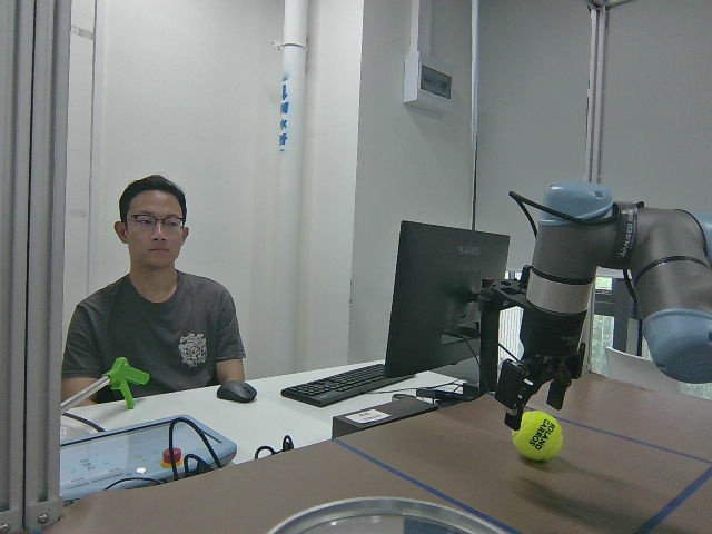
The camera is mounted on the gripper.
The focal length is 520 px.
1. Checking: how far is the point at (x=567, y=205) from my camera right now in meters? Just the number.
0.55
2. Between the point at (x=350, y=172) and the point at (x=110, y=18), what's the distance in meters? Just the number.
1.26
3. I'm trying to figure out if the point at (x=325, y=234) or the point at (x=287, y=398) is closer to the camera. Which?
point at (x=287, y=398)
